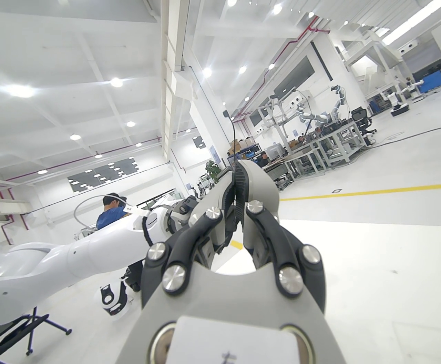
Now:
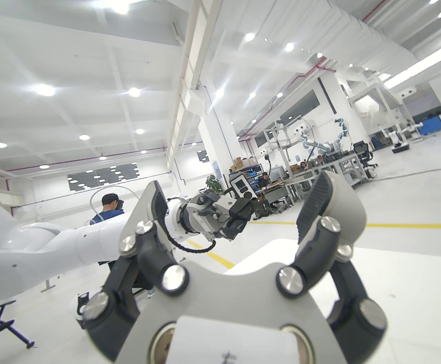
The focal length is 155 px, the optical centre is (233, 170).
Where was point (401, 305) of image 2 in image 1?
[403, 279]
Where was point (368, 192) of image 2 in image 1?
[367, 160]
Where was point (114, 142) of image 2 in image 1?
[107, 138]
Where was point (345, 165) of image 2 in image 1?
[344, 134]
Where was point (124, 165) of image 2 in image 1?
[122, 160]
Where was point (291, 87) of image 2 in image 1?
[283, 55]
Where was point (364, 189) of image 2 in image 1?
[363, 157]
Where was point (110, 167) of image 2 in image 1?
[108, 164]
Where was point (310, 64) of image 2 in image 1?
[301, 27]
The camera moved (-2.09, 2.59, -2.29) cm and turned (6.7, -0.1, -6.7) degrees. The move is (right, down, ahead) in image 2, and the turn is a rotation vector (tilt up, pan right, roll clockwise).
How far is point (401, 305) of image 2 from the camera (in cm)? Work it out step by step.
Match in image 1: (403, 279)
Lens distortion: small
Without the rotation = (403, 279) rotated by (-6.7, 0.1, 6.7) degrees = (405, 331)
Disparity in y = 331 − 305 = 26 px
Pixels from centre = 331 − 170 = 161 px
Depth = (focal length × move down − pixels from centre × move ahead) ÷ disparity = (155 × 2.59 − 161 × (-2.29)) ÷ 26 = (401.45 − (-368.69)) ÷ 26 = 770.14 ÷ 26 = 29.6 cm
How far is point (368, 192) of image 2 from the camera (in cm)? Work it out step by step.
Match in image 1: (367, 160)
Lens distortion: small
Without the rotation = (367, 160) rotated by (-6.7, 0.1, 6.7) degrees = (367, 194)
Disparity in y = 194 − 192 = 2 px, too small to triangulate
Depth by eye ≈ 301.0 cm
